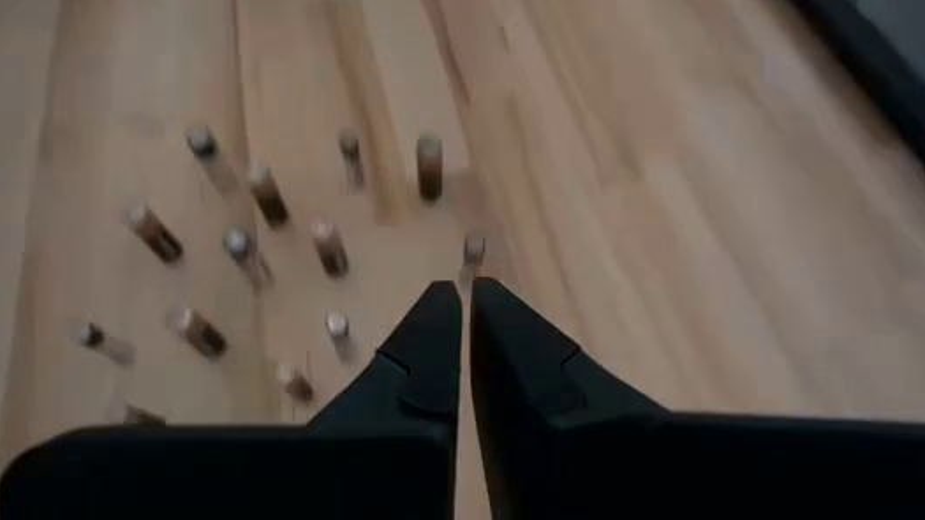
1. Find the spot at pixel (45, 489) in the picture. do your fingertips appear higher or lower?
higher
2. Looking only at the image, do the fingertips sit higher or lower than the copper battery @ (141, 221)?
lower
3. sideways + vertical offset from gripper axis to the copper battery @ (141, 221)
0.138 m left and 0.052 m down
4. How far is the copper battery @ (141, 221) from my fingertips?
~0.225 m
